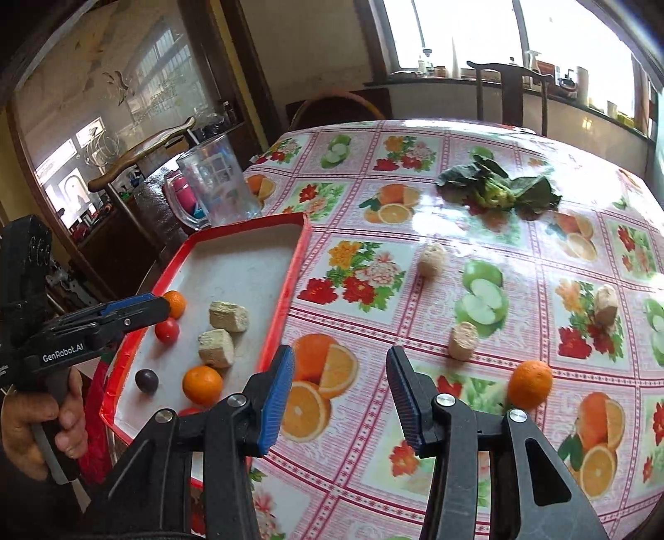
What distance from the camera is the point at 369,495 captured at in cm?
12.3

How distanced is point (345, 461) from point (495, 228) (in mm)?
278

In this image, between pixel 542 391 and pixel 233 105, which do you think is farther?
pixel 233 105

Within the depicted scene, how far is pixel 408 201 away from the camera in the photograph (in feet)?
1.03

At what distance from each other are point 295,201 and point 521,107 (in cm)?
130.5

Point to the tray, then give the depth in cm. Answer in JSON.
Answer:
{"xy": [286, 291], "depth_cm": 22.9}

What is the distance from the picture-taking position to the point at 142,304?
14.5 cm

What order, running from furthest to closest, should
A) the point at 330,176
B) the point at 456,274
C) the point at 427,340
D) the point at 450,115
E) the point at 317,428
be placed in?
the point at 450,115 → the point at 330,176 → the point at 456,274 → the point at 427,340 → the point at 317,428

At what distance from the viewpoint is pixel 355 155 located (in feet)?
1.29

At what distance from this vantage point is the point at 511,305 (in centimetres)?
18.8

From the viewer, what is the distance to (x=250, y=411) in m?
0.07

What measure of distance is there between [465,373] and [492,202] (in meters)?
0.21

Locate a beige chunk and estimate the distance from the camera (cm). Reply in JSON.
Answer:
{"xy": [464, 341], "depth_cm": 16.3}

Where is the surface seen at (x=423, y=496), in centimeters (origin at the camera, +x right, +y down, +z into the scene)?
(5.3, 13.3, 11.4)

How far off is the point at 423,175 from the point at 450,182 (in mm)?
53

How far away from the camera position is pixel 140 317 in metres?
0.14

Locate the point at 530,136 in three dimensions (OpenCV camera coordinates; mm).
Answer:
(356, -278, 313)

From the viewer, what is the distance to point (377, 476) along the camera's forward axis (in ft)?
0.43

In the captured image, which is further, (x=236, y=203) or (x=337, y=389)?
(x=236, y=203)
